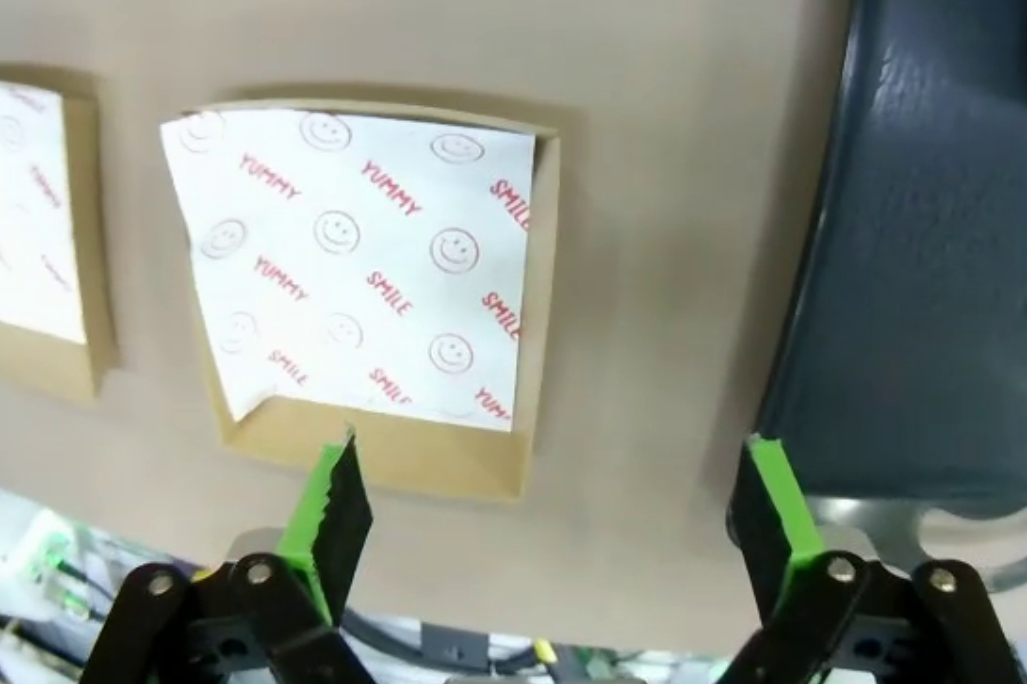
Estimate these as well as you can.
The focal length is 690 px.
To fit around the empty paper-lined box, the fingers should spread 135 mm.
